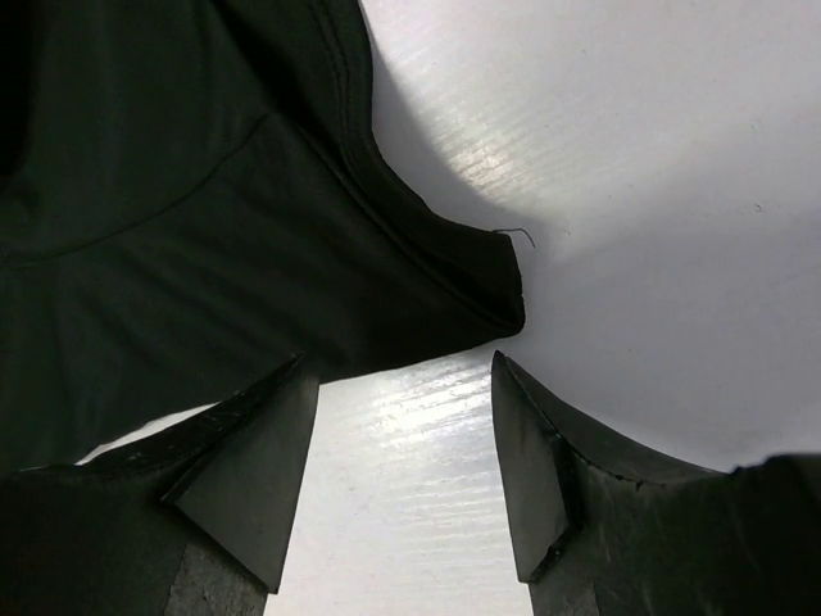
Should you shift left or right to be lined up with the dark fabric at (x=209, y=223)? Left.
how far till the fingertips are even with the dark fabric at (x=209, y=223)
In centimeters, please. 5.4 centimeters.
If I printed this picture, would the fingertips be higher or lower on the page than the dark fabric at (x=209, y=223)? Lower.
